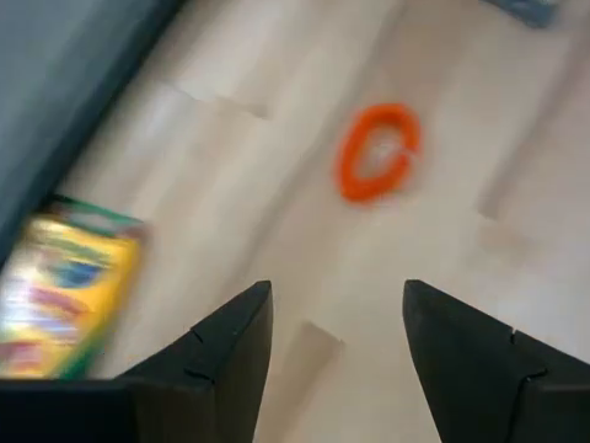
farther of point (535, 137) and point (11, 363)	Point (11, 363)
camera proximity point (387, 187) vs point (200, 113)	Point (387, 187)
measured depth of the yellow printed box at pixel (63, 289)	9.5 inches
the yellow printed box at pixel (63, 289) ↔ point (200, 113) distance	5.3 inches
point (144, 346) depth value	9.1 inches
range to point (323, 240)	8.7 inches
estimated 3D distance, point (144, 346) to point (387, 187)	6.5 inches
